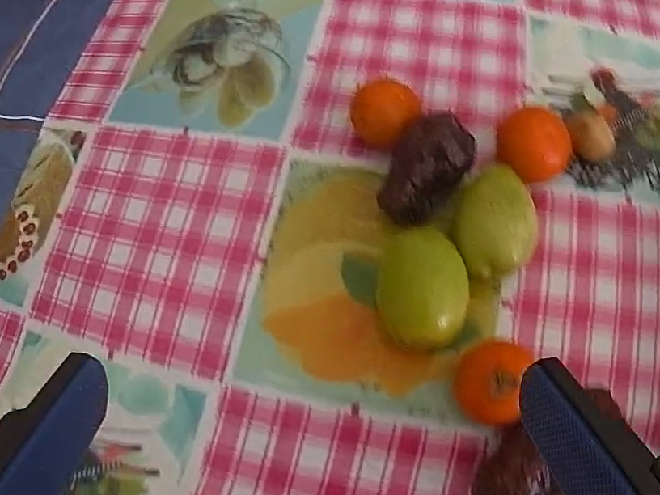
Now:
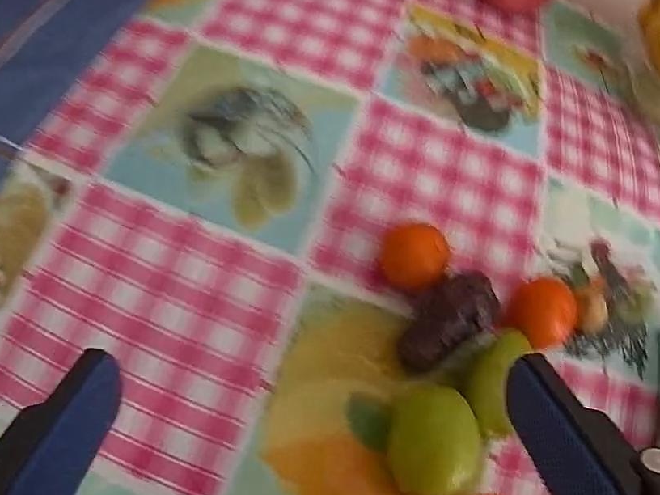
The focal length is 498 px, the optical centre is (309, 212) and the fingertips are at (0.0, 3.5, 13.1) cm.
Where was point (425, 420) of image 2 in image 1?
[404, 263]
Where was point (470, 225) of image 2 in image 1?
[450, 77]
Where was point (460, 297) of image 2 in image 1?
[423, 137]
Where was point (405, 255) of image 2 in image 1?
[369, 111]
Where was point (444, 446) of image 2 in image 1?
[425, 285]
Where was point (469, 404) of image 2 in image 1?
[452, 240]
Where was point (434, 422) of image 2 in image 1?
[412, 263]
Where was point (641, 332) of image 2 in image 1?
out of view
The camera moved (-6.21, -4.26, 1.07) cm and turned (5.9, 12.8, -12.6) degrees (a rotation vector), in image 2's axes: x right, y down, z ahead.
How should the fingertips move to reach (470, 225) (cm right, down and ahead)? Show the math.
In image 1: (450, 77)
Lens distortion: small
Without the rotation = (450, 77) rotated by (-5.9, -12.8, 12.6) degrees = (353, 155)
Parallax in x = 353 - 470 = -117 px
Pixels from centre = 353 - 309 = 44 px
Depth = (focal length * move right - pixels from centre * move ahead) / parallax = (498 * (-6.21) - 44 * 1.07) / (-117) = (-3092.58 - 47.08) / (-117) = -3139.66 / (-117) = 26.8 cm
Right of the camera: about 9.0 cm
Down from the camera: about 0.7 cm
Offset = (right, down, depth) - fingertips = (9.0, 0.7, 26.8) - (0.0, 3.5, 13.1) = (9.0, -2.8, 13.7) cm
Is that point where the fingertips would close? no
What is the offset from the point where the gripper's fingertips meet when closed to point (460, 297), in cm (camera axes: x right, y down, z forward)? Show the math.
In image 1: (423, 137)
Lens distortion: small
Without the rotation = (423, 137) rotated by (-5.9, -12.8, 12.6) degrees = (318, 204)
Parallax in x = 318 - 460 = -142 px
Pixels from centre = 318 - 309 = 9 px
Depth = (focal length * move right - pixels from centre * move ahead) / parallax = (498 * (-6.21) - 9 * 1.07) / (-142) = (-3092.58 - 9.63) / (-142) = -3102.21 / (-142) = 21.8 cm
Right of the camera: about 6.9 cm
Down from the camera: about 3.9 cm
Offset = (right, down, depth) - fingertips = (6.9, 3.9, 21.8) - (0.0, 3.5, 13.1) = (6.9, 0.4, 8.7) cm
Is that point where the fingertips would close? no
